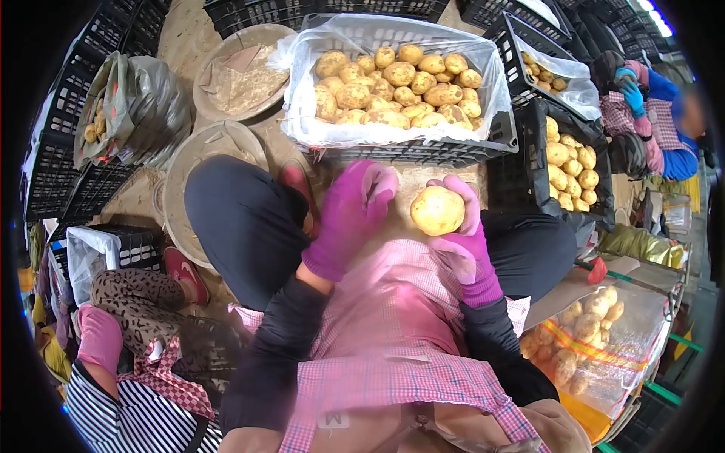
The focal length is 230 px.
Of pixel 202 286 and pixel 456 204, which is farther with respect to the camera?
pixel 202 286

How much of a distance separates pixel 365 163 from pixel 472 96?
0.472 meters

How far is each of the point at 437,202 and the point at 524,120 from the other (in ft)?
1.626

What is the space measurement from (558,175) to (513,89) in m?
0.293

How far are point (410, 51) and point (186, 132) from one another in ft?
2.378

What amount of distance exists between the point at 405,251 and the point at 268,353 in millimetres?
296

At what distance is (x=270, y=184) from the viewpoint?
306mm

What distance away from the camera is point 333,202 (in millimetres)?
258

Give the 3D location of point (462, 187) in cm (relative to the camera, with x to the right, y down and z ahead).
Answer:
(11.3, -5.0, 27.2)

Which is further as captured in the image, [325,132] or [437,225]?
[325,132]

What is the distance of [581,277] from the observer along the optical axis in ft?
1.270

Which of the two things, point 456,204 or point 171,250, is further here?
point 171,250

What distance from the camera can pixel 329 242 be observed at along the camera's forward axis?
0.261 m

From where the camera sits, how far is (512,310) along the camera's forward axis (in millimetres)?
338

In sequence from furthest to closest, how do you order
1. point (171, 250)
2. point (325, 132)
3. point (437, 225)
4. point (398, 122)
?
point (171, 250), point (398, 122), point (325, 132), point (437, 225)

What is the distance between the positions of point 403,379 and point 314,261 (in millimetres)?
167

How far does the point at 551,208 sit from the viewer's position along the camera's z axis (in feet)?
1.467

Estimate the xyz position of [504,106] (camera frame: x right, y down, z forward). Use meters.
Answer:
(0.317, -0.288, 0.433)

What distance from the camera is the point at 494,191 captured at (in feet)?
2.360

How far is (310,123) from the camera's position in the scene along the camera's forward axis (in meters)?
0.373

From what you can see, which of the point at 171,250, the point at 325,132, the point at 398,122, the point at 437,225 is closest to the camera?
the point at 437,225

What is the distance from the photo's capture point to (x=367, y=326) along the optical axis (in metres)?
0.334

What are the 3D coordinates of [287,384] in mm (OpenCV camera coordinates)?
(-97, 180, 210)
